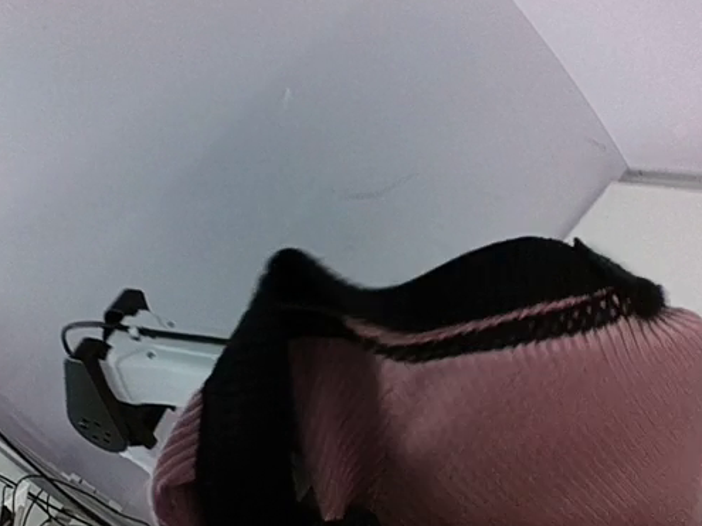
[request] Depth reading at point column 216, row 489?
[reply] 10.0 cm.
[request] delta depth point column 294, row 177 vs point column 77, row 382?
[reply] 32.9 cm.
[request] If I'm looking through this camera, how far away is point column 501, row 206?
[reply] 73.3 cm.
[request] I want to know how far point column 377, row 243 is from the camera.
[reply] 69.6 cm.
